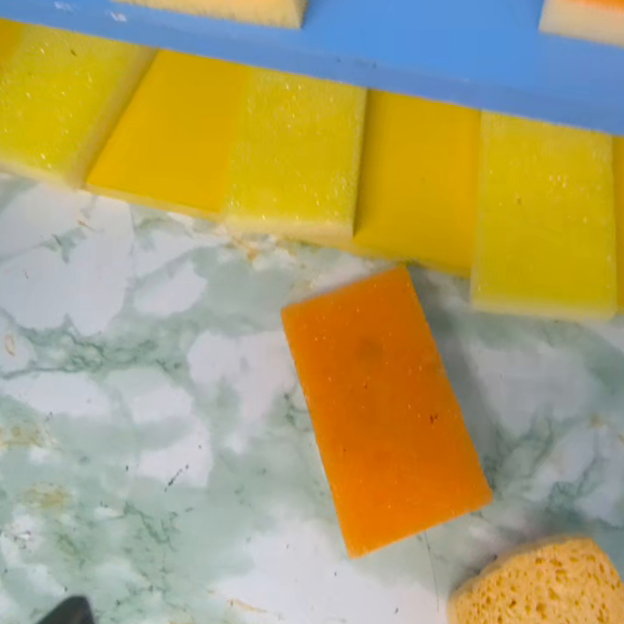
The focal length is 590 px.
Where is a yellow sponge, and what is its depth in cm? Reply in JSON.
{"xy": [545, 254], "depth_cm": 29.9}
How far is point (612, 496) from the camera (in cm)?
28.7
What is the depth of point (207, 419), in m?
0.303
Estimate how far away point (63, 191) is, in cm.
35.2
